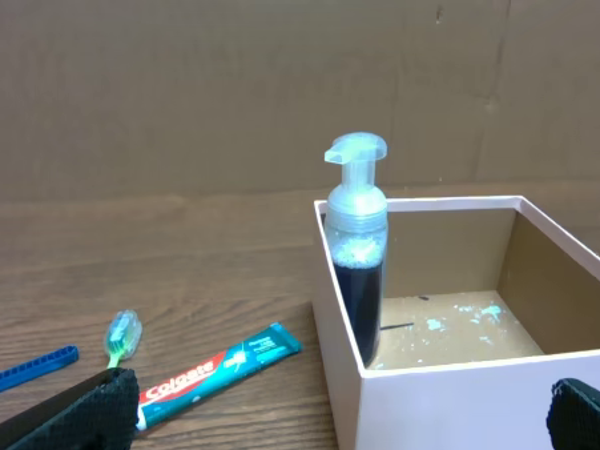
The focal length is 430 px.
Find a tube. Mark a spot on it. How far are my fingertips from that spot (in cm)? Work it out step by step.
Where the fingertips would meet: pixel (337, 394), depth ~ 9.5 cm
Tube: pixel (218, 377), depth ~ 29.7 cm
Forward = object depth - fingertip depth = 29.7 - 9.5 = 20.2 cm
Right of the fingertips ~ -8.4 cm
Down from the fingertips ~ 6.0 cm
Straight-line distance = sqrt(forward**2 + right**2 + down**2) = sqrt(20.2**2 + (-8.4)**2 + 6.0**2) = 22.7 cm
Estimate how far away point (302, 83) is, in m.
0.55
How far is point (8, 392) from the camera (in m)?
0.30
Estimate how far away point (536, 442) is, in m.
0.24
